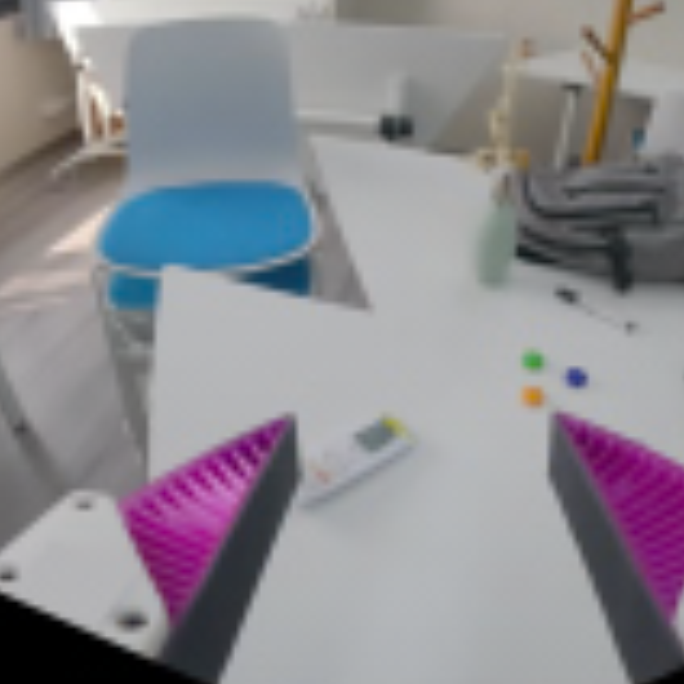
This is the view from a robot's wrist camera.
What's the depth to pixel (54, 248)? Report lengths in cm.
227.5 centimetres
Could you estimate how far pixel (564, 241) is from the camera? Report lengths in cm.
89.4 centimetres
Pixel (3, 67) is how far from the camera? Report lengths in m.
2.341 metres
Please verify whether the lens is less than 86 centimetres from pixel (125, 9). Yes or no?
no
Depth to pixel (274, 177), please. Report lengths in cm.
130.0 centimetres
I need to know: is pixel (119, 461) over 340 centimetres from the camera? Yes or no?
no
